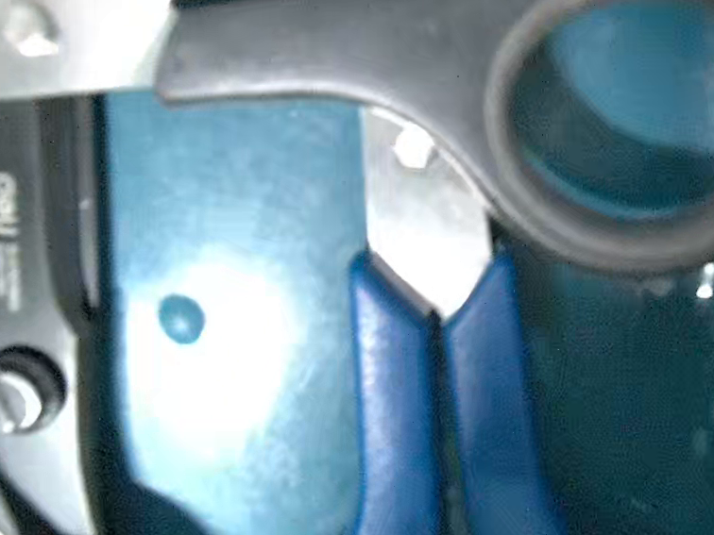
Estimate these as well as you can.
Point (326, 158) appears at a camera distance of 3.3 inches.
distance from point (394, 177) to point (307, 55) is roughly 0.7 inches
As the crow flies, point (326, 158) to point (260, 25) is 0.7 inches.
